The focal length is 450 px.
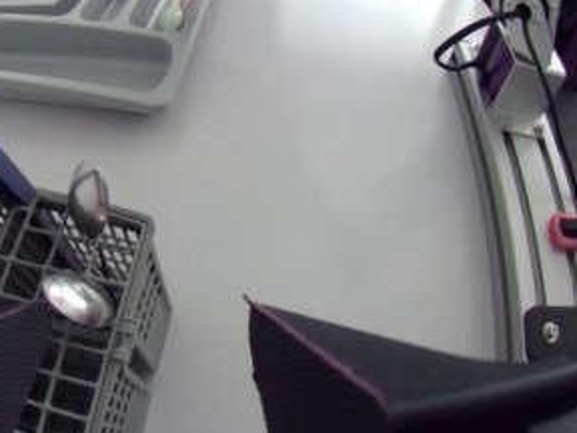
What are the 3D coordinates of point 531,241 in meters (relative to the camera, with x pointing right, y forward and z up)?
(0.194, 0.321, -0.021)

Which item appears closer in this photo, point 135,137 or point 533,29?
point 533,29

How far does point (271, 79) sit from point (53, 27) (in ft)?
0.720

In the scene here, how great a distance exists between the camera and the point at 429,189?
372mm

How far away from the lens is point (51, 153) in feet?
1.133

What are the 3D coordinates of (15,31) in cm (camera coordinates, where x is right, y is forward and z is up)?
(-26.9, 37.1, 19.1)

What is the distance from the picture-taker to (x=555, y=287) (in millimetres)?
299

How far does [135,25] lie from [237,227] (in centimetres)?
23.3

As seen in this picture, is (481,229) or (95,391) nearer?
(95,391)

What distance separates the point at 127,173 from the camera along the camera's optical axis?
34.5cm

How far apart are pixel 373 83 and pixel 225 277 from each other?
0.241m

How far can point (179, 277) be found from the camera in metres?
0.309

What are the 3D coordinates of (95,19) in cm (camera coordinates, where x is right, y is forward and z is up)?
(-19.2, 40.7, 20.6)

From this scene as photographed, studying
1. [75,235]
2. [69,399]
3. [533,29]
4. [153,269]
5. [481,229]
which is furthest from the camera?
[481,229]

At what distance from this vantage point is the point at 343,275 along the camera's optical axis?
1.070 ft

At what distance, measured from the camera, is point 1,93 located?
354mm

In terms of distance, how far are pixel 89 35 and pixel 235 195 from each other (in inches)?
8.45

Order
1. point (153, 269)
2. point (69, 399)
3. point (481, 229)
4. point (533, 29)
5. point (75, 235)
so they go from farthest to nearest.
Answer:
1. point (481, 229)
2. point (533, 29)
3. point (153, 269)
4. point (75, 235)
5. point (69, 399)

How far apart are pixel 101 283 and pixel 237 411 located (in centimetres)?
14.4

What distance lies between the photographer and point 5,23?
362 millimetres

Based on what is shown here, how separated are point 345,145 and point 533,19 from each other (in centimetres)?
19.3

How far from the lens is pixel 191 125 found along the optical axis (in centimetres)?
37.6

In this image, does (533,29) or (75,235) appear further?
(533,29)
